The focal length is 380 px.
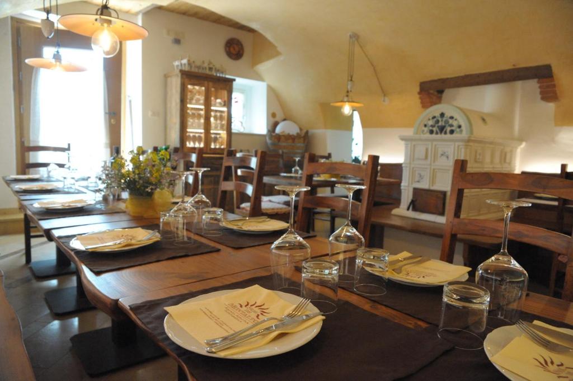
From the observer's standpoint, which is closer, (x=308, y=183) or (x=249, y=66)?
(x=308, y=183)

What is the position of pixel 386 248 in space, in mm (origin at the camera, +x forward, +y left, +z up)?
(3236, -851, -493)

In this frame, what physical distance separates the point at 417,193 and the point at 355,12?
2.25 meters

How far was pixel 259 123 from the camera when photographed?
702 cm

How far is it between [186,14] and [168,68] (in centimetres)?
88

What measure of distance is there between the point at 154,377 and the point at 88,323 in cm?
76

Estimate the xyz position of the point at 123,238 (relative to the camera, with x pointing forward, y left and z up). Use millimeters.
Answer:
(1284, 546, -160)

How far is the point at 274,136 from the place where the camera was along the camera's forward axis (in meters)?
6.72

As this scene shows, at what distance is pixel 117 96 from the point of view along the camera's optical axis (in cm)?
584

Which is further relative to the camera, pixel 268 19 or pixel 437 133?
pixel 268 19

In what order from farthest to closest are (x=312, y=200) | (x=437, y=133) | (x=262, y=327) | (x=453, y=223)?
(x=437, y=133)
(x=312, y=200)
(x=453, y=223)
(x=262, y=327)

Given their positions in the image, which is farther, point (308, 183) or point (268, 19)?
point (268, 19)

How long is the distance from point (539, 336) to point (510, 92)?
174 inches

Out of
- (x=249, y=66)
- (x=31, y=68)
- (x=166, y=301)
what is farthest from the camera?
(x=249, y=66)

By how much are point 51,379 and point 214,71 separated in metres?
5.03

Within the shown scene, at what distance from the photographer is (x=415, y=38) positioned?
4.28m

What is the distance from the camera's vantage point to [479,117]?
357 centimetres

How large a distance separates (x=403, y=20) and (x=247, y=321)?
4.21m

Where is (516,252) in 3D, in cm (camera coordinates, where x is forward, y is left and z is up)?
(303, -182, -49)

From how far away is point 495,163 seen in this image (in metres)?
3.50

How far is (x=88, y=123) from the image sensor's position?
5605 millimetres

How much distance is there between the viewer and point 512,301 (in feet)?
2.64

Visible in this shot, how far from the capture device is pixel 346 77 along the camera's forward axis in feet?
18.1
